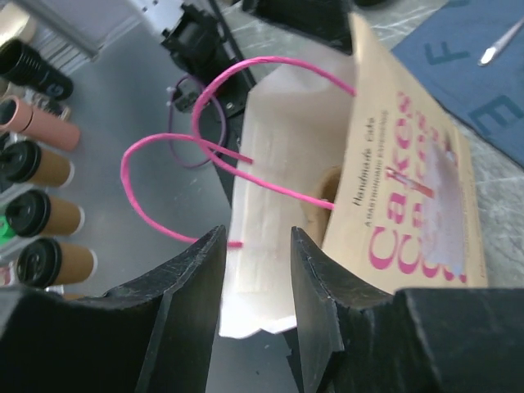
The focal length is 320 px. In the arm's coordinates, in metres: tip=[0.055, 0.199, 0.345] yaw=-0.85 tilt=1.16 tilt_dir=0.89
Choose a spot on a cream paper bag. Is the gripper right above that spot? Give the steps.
Cream paper bag: at (399, 151)
Going straight down, the gripper lands at: (350, 263)
Gap right in the picture ≈ 0.069 m
Gap up in the picture ≈ 0.070 m
Picture right, in the arm's axes = (cos(yaw), sin(yaw)) = (cos(-0.85), sin(-0.85)) = (0.660, -0.751)
Picture up, in the arm's axes = (-sin(yaw), cos(yaw)) = (0.751, 0.660)
Move = gap right × picture right + gap up × picture up = 0.069 × (0.660, -0.751) + 0.070 × (0.751, 0.660) = (0.098, -0.006) m
Target = tip + move = (0.055, 0.199) + (0.098, -0.006) = (0.153, 0.193) m
Distance to move = √(0.098² + (-0.006)²) = 0.098 m
Lined up (within 0.02 m)? 0.098 ≥ 0.02, so no
